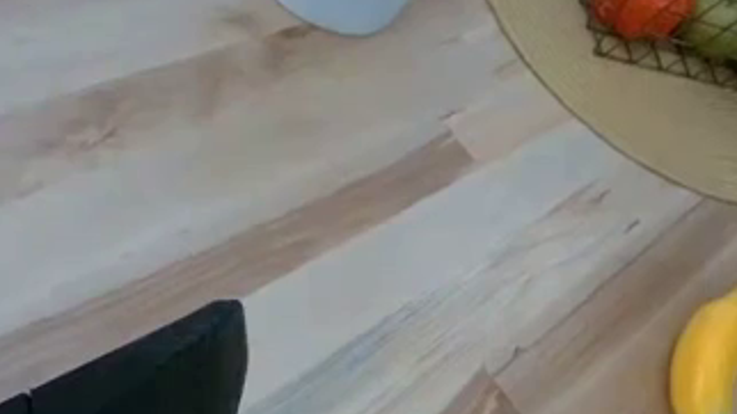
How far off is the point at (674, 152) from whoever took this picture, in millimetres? 507 mm
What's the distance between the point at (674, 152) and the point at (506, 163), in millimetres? 145 mm
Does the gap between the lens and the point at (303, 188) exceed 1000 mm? No
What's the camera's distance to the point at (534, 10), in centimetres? 53.4 cm
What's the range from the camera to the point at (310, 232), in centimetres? 37.8 cm
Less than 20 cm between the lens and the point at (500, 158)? No
